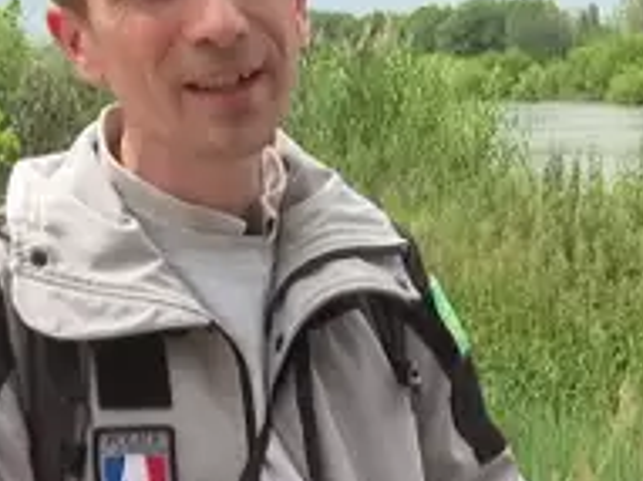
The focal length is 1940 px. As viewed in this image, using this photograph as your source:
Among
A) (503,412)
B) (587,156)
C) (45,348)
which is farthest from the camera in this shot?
(587,156)

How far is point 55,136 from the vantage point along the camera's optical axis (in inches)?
561

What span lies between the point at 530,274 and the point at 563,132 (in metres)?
2.75

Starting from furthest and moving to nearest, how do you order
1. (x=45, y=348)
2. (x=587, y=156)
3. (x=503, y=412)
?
(x=587, y=156)
(x=503, y=412)
(x=45, y=348)

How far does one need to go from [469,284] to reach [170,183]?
5897 mm

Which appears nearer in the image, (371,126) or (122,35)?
(122,35)

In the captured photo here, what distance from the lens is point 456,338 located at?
1.45m

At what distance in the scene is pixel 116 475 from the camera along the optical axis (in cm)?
128

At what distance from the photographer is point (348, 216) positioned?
1400 mm

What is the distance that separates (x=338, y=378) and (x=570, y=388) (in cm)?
542

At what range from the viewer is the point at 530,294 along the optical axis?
7.10 meters

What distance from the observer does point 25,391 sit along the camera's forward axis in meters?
1.27

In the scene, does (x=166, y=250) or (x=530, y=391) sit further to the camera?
(x=530, y=391)

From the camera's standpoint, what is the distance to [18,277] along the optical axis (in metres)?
1.29

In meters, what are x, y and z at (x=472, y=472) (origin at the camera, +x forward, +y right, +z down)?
(1.45, 0.11, 0.17)

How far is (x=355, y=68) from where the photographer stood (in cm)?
1018

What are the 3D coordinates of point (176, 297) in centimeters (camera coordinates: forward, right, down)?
(129, -9, 4)

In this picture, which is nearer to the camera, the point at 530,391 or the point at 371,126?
the point at 530,391

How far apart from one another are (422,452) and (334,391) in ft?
0.35

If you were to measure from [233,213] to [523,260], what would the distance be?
596cm

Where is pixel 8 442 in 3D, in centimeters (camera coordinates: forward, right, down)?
(126, -20, 13)

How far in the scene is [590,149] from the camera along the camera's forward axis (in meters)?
8.83
